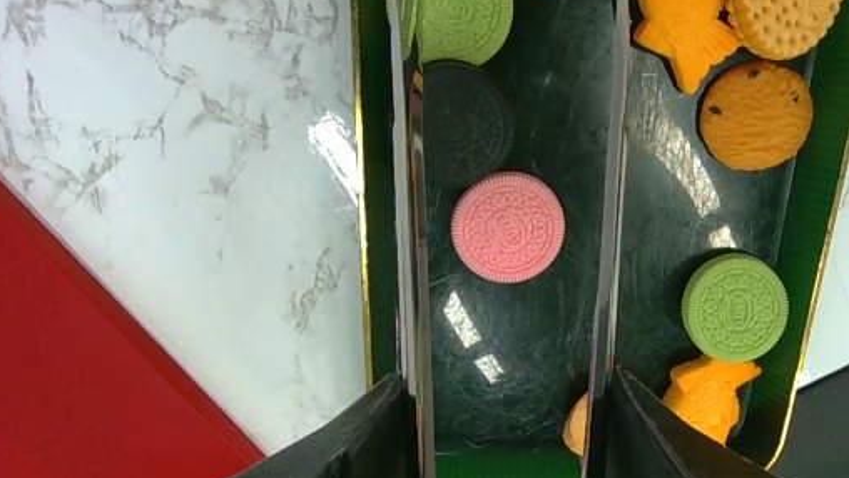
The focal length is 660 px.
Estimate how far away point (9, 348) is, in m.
0.268
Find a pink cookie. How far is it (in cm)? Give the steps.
Position in the image: (508, 224)
Edges: (461, 259), (555, 197)
Size in the image = √((555 - 461)² + (259 - 197)²) = 113 px
Physical size ≈ 4.4 cm
Depth = focal length · physical size / size in the image = 660 · 4.4 / 113 = 25.7 cm
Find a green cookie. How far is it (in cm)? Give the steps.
Position in the image: (734, 305)
Edges: (735, 254), (735, 361)
Size in the image = 361 - 254 = 107 px
Physical size ≈ 4.4 cm
Depth = focal length · physical size / size in the image = 660 · 4.4 / 107 = 27.1 cm
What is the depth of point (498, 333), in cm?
28.4
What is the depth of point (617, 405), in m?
0.129
